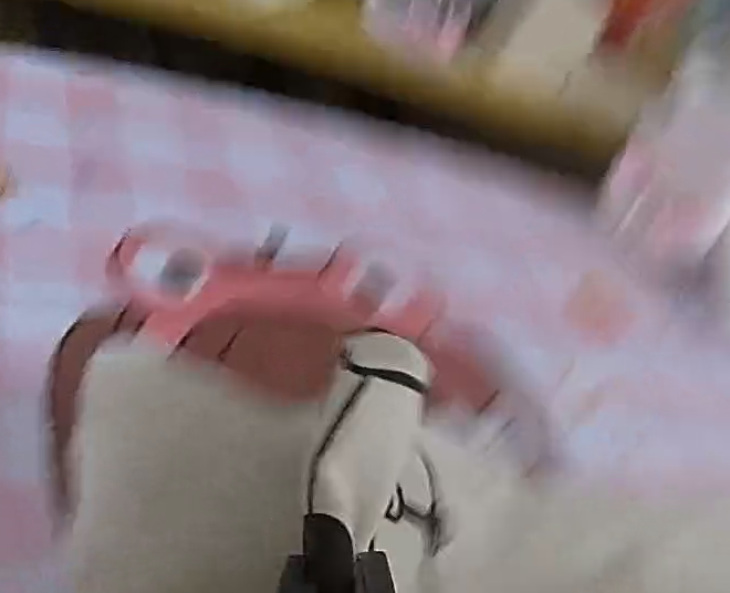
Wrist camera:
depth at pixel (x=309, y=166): 40.0 centimeters
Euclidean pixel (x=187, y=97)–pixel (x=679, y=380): 29.9 centimeters
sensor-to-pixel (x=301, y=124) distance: 42.9 centimeters
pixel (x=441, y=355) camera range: 34.2 centimeters
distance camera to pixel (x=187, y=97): 39.7 centimeters
